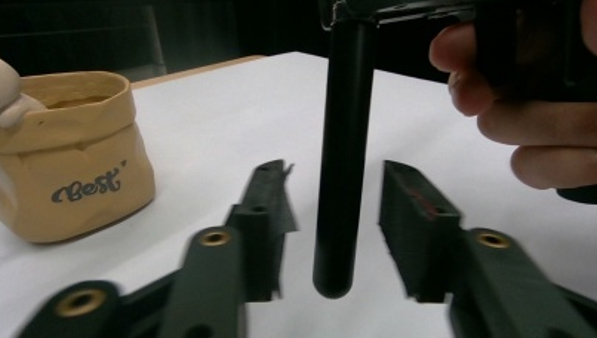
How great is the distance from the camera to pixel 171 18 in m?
1.79

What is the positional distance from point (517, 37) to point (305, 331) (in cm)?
15.6

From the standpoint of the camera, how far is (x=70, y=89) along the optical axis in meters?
0.20

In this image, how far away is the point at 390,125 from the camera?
33.3 cm

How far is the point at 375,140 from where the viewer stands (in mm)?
302

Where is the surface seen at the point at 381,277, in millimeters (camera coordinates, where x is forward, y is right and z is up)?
(167, 44, -57)

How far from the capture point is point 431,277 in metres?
0.07

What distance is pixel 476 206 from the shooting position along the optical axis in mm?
219

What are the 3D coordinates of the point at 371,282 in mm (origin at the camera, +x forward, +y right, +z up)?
(164, 37, -59)

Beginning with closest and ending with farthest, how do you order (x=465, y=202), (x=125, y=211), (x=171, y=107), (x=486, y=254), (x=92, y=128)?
1. (x=486, y=254)
2. (x=92, y=128)
3. (x=125, y=211)
4. (x=465, y=202)
5. (x=171, y=107)

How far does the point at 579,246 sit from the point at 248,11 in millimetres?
1466

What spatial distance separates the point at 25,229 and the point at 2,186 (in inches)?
0.99

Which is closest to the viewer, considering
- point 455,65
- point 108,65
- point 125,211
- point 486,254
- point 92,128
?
point 486,254

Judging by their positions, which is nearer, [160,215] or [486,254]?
[486,254]

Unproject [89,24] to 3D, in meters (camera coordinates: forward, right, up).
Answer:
(1.454, -0.939, 0.649)

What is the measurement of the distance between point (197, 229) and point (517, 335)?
0.18m

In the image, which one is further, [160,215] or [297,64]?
[297,64]

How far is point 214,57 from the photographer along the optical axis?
2146 mm

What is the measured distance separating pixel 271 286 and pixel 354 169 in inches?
1.40

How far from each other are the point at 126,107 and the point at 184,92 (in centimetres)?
23.8

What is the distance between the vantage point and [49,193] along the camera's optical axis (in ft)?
0.54

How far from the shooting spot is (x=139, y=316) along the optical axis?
0.06m

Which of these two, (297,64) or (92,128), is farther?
(297,64)
